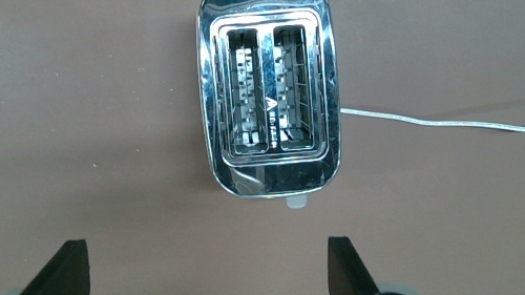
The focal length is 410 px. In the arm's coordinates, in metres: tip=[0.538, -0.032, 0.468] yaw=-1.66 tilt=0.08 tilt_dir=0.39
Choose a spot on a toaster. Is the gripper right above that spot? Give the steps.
Toaster: pixel (269, 96)
Spot straight below the gripper: (233, 137)
Error right in the image ≈ 0.041 m
Error up in the image ≈ 0.047 m
Image right, in the arm's axes = (cos(yaw), sin(yaw)) = (cos(-1.66), sin(-1.66)) = (-0.089, -0.996)
Image up, in the arm's axes = (-sin(yaw), cos(yaw)) = (0.996, -0.089)
Move = error right * image right + error up * image up = 0.041 * (-0.089, -0.996) + 0.047 * (0.996, -0.089) = (0.043, -0.045) m
Goal = tip + move = (0.538, -0.032) + (0.043, -0.045) = (0.581, -0.077) m
Distance to move = sqrt(0.043^2 + (-0.045)^2) = 0.062 m
Lined up (within 0.02 m)? 0.062 >= 0.02, so no
